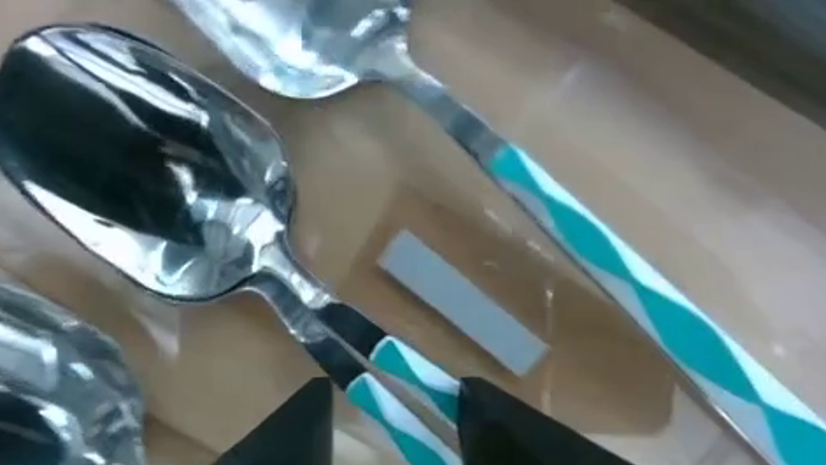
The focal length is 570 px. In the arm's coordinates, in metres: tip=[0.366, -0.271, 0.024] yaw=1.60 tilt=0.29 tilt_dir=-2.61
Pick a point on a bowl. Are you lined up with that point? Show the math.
Bowl: at (130, 165)
Going straight down, the gripper lands at: (411, 398)
Gap right in the picture ≈ -0.051 m
Gap up in the picture ≈ 0.045 m
Picture right, in the arm's axes = (cos(yaw), sin(yaw)) = (cos(1.60), sin(1.60)) = (-0.029, 1.000)
Picture up, in the arm's axes = (-sin(yaw), cos(yaw)) = (-1.000, -0.029)
Move = gap right · picture right + gap up · picture up = -0.051 · (-0.029, 1.000) + 0.045 · (-1.000, -0.029) = (-0.044, -0.052) m
Goal = tip + move = (0.366, -0.271) + (-0.044, -0.052) = (0.322, -0.323) m
Distance to move = √((-0.044)² + (-0.052)²) = 0.068 m
Lined up (within 0.02 m)? 0.068 ≥ 0.02, so no
